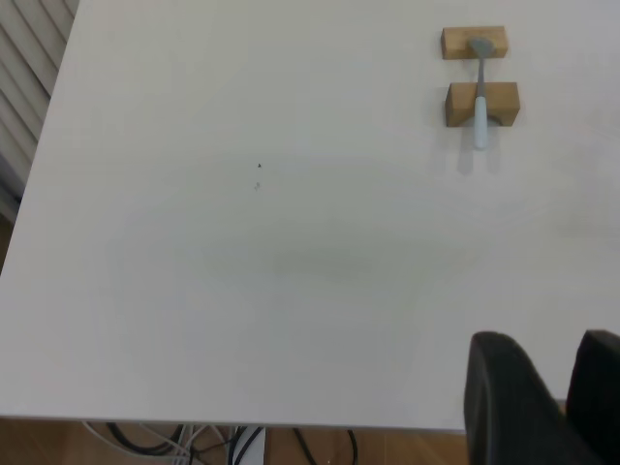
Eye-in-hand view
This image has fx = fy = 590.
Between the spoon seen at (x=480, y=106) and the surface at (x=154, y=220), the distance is 0.305 m.
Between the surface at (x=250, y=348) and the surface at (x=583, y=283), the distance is 0.276 m.
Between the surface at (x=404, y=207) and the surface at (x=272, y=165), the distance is 0.128 m.
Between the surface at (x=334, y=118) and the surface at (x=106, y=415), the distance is 0.328 m.
